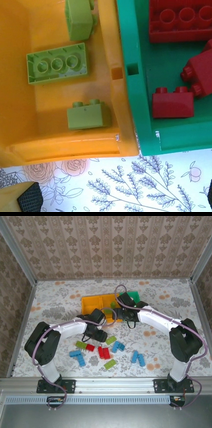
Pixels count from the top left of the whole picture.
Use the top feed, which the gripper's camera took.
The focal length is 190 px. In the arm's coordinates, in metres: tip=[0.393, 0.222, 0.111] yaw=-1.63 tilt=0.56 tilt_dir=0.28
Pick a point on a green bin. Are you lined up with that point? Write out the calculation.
Green bin: at (209, 132)
Where the gripper would land: (143, 161)
Gap right in the picture ≈ 0.052 m
Gap up in the picture ≈ 0.027 m
Picture right, in the arm's axes = (cos(yaw), sin(yaw)) = (cos(-1.63), sin(-1.63)) = (-0.059, -0.998)
Picture up, in the arm's axes = (-sin(yaw), cos(yaw)) = (0.998, -0.059)
Move = gap right × picture right + gap up × picture up = 0.052 × (-0.059, -0.998) + 0.027 × (0.998, -0.059) = (0.024, -0.053) m
New position = tip + move = (0.393, 0.222) + (0.024, -0.053) = (0.417, 0.169) m
Length of the move = √(0.024² + (-0.053)²) = 0.058 m
Lined up (within 0.02 m)? 0.058 ≥ 0.02, so no
